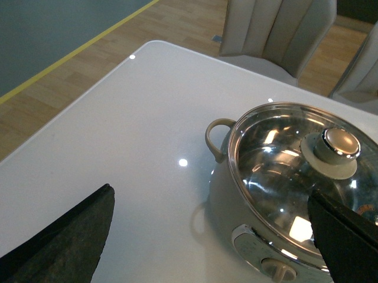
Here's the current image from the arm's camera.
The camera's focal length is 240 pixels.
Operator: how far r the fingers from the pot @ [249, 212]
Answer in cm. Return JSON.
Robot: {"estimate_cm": 18.1}
